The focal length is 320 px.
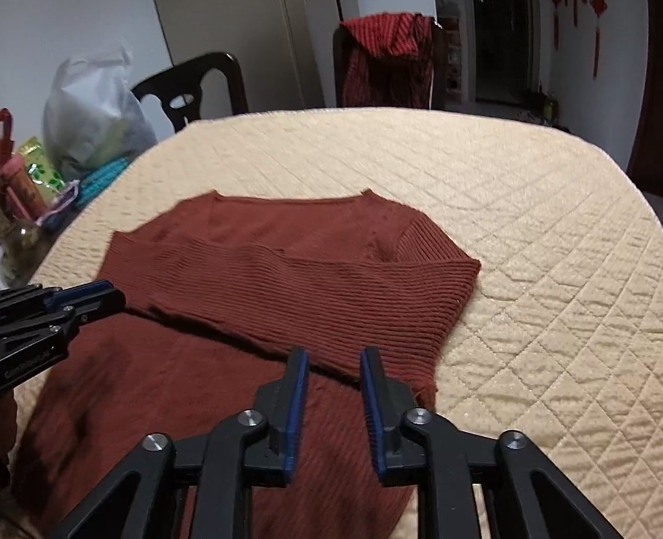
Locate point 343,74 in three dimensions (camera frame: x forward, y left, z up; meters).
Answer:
(0.912, -0.039, 0.656)

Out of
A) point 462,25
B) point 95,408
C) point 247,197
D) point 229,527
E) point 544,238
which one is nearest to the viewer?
point 229,527

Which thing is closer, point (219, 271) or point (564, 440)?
point (564, 440)

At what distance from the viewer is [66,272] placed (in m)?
0.321

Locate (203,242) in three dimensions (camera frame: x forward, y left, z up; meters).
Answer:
(0.267, 0.115, 0.025)

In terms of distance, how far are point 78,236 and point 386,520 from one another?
544 millimetres

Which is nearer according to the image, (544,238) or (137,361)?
(137,361)

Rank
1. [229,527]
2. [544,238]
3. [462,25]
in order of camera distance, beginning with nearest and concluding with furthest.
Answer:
[229,527] < [544,238] < [462,25]

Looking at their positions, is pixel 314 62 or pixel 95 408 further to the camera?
pixel 314 62

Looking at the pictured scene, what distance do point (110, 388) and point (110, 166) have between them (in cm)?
69.3

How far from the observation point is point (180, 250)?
0.896 feet

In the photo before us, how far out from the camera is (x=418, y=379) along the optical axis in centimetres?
15.3

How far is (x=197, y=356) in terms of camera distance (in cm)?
19.6

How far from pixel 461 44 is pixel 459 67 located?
9.57 inches

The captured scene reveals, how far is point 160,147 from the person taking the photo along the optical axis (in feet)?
1.918

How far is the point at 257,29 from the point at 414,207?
0.997 m

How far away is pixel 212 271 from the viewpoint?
0.241 metres

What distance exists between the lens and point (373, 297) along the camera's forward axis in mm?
205

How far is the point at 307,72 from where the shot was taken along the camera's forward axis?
3.025ft

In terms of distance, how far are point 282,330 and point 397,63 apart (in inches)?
34.45

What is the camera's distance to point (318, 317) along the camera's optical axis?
202 mm

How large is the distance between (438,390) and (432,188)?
0.213 metres

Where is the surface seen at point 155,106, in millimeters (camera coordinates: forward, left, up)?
(745, 530, 496)
